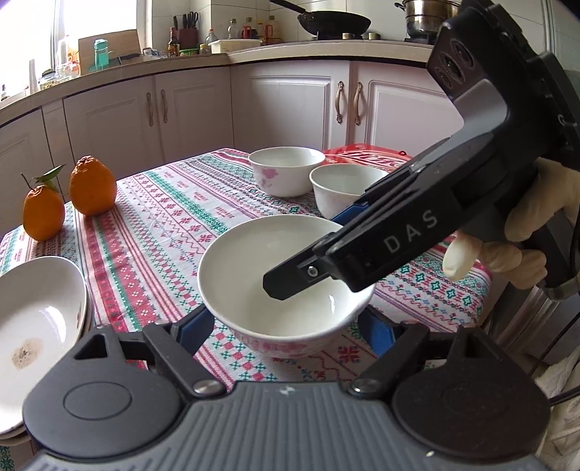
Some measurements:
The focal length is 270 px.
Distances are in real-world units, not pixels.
- the point at (238, 98) to the point at (297, 376) dist: 123.6 centimeters
- the point at (266, 15) z-depth: 119.8 centimeters
- the point at (238, 98) distance from lens: 110.8 centimeters
- the point at (93, 386) z distance from camera: 4.8 centimeters
- est. distance the point at (93, 386) to the point at (266, 15): 182.8 centimeters
